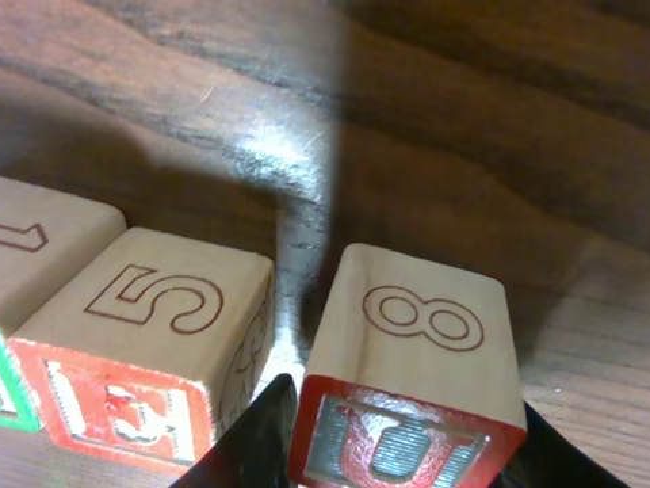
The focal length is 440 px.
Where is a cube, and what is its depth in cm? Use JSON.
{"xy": [410, 420], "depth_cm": 6.1}
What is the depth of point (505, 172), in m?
0.069
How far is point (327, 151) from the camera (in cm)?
7.1
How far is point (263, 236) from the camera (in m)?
0.083
